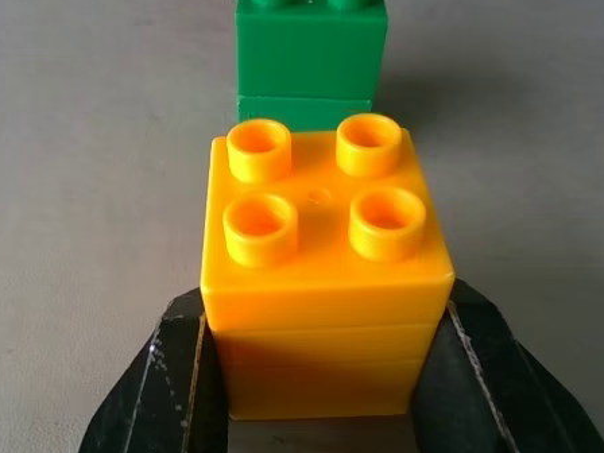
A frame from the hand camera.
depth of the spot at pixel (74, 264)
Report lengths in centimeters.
Roughly 11.4 cm.
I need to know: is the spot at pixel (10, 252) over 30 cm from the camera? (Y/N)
N.
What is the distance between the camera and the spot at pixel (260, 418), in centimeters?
Roughly 8.2 cm.
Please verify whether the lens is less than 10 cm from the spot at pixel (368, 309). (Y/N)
Y.
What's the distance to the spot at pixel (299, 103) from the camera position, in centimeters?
Roughly 12.4 cm.
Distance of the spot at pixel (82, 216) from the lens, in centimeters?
Roughly 12.5 cm.
